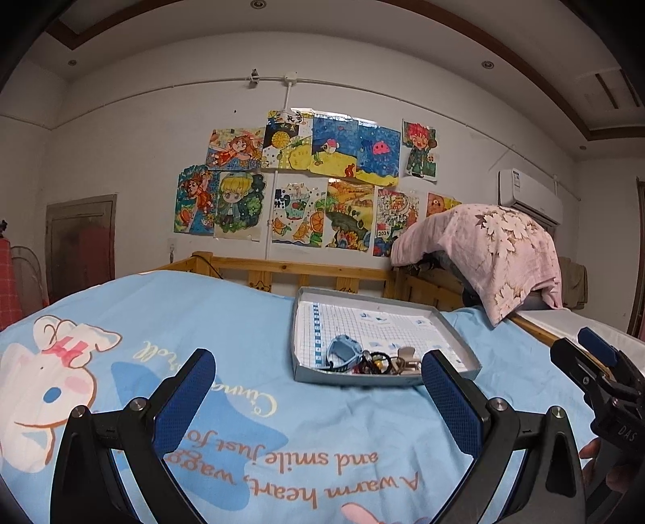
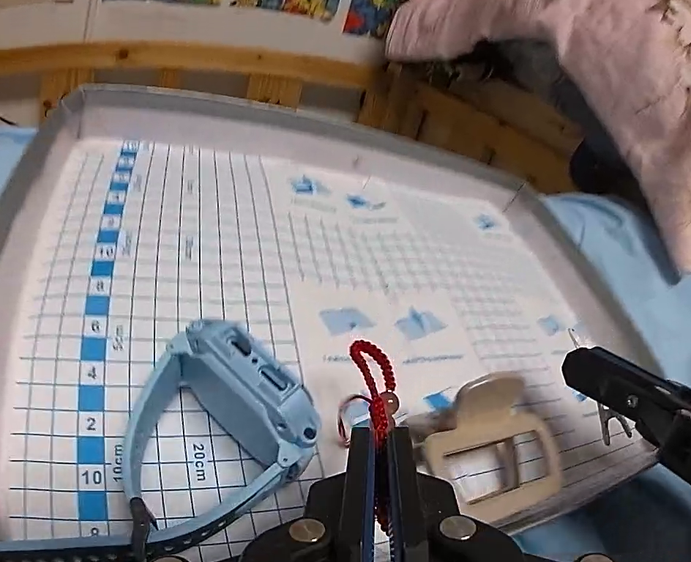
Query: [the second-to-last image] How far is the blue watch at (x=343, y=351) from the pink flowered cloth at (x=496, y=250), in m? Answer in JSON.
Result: {"result_m": 0.551}
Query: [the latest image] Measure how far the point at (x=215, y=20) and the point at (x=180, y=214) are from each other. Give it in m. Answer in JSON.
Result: {"result_m": 0.819}
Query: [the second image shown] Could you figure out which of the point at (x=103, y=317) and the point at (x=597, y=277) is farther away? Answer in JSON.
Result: {"result": "point at (x=597, y=277)"}
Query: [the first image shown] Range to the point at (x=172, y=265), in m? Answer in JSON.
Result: {"result_m": 0.899}
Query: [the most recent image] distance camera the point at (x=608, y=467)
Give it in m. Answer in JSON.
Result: {"result_m": 0.192}
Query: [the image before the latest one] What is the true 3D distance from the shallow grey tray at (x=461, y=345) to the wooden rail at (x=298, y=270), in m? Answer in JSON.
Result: {"result_m": 0.909}
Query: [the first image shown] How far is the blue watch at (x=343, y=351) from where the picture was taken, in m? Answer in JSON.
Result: {"result_m": 0.384}
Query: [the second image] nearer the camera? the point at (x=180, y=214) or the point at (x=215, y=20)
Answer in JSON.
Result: {"result": "point at (x=180, y=214)"}
